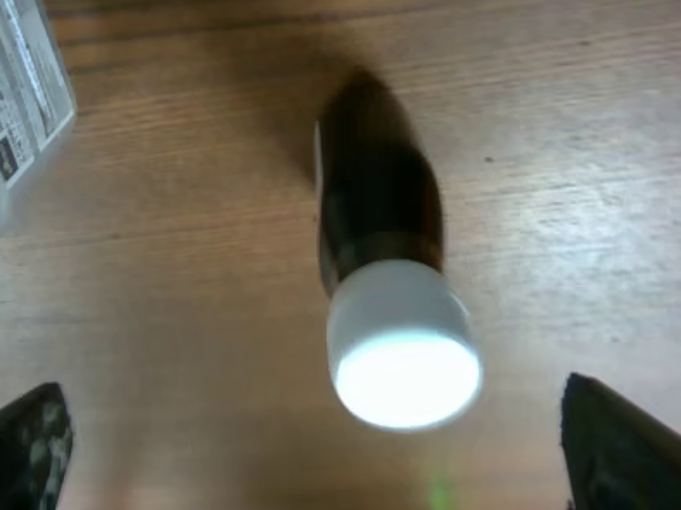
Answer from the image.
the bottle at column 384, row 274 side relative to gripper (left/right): right
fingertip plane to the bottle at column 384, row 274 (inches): 1
